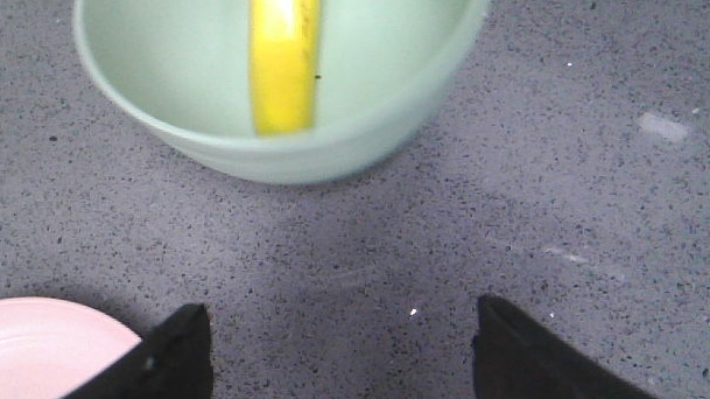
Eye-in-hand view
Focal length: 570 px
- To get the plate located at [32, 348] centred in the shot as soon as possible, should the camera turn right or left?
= left
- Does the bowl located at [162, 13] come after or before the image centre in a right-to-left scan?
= after
